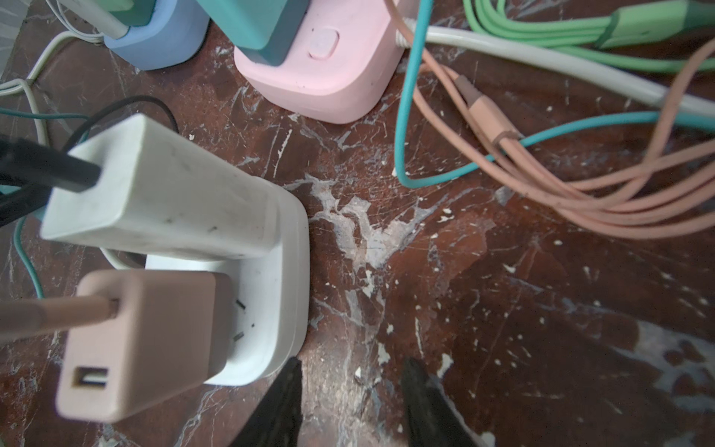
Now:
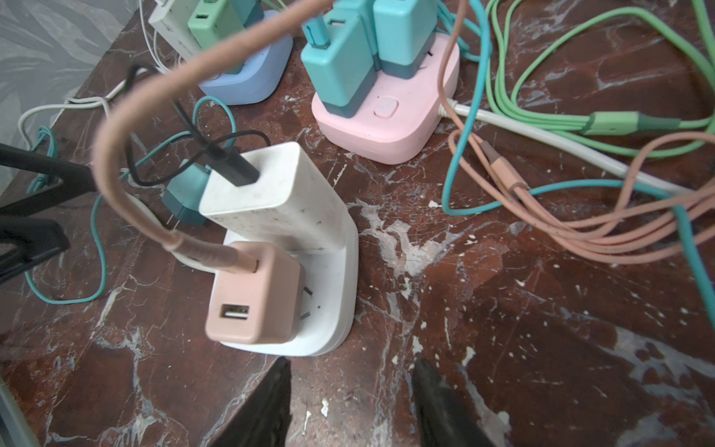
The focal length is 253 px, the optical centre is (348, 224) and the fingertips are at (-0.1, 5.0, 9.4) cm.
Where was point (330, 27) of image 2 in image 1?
out of view
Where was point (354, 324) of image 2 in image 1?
[309, 331]
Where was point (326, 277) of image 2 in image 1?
[259, 286]
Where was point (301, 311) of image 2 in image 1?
[234, 331]
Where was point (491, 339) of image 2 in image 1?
[472, 343]
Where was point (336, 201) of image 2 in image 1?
[251, 190]
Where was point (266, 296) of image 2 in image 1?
[131, 351]
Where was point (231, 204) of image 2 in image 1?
[71, 222]
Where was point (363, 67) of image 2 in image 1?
out of view
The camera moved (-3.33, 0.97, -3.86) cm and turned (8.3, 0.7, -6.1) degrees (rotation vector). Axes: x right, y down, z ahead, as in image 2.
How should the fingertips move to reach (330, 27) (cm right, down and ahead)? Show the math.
Same point in image 1: out of view, so can't triangulate
Depth by eye ≈ 15.6 cm
Right of the camera ≈ -1.1 cm
Down from the camera ≈ -11.4 cm
From the fingertips = (right, down, depth) - fingertips = (-1.1, -11.4, 15.6) - (-0.1, 5.0, 9.4) = (-1.0, -16.4, 6.2) cm
Between the fingers? no
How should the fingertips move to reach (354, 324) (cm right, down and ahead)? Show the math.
Same point in image 1: (309, 331)
Lens distortion: small
With the camera's turn undone = (309, 331) rotated by (-8.3, -0.7, 6.1) degrees = (289, 372)
Disparity in x = 289 - 354 = -65 px
Pixels from centre = 289 - 348 = -59 px
Depth = (focal length · move right - pixels from centre · move ahead) / disparity = (253 · (-3.33) - (-59) · (-3.86)) / (-65) = (-842.49 - 227.74) / (-65) = -1070.23 / (-65) = 16.5 cm
Right of the camera ≈ 0.4 cm
Down from the camera ≈ 6.1 cm
From the fingertips = (right, down, depth) - fingertips = (0.4, 6.1, 16.5) - (-0.1, 5.0, 9.4) = (0.5, 1.1, 7.1) cm
Between the fingers? no
